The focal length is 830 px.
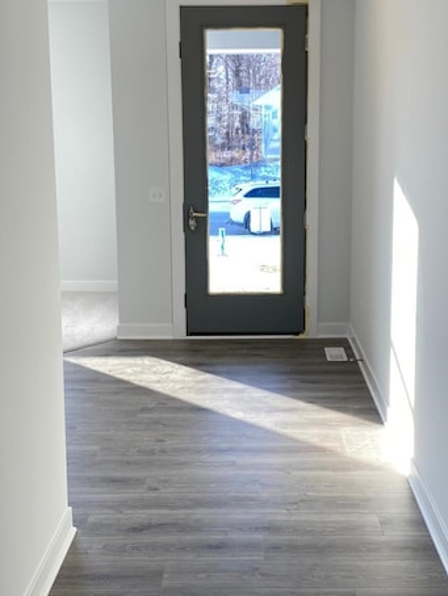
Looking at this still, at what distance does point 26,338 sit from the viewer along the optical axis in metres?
2.56

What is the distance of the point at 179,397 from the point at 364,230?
5.00 ft

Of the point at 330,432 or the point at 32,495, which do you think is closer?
the point at 32,495

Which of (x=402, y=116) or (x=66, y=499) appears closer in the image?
(x=66, y=499)

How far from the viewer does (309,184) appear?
5.68 meters

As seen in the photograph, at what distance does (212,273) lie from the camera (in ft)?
19.1

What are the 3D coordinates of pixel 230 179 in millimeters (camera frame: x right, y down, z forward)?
(46, -819, 5707)

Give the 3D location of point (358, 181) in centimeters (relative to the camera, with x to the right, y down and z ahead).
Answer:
(87, -76, 537)

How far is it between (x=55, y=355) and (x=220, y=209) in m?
2.97

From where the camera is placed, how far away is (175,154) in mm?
5656

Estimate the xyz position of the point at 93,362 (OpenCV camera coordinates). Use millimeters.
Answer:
(-829, 414, 5348)

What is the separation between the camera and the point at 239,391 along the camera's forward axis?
4.74 metres

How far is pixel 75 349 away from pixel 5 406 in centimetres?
336

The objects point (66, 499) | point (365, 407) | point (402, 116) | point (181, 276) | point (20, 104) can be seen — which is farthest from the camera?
point (181, 276)

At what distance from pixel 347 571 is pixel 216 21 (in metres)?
3.85

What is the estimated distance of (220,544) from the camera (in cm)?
302

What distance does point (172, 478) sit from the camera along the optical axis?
3597 mm

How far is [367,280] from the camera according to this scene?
5.00 metres

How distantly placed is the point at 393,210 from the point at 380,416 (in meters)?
1.10

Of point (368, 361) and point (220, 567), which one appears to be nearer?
point (220, 567)

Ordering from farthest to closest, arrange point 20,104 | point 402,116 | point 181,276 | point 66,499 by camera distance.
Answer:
point 181,276 → point 402,116 → point 66,499 → point 20,104

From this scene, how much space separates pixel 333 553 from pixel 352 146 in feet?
10.9

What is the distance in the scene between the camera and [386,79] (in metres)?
4.14
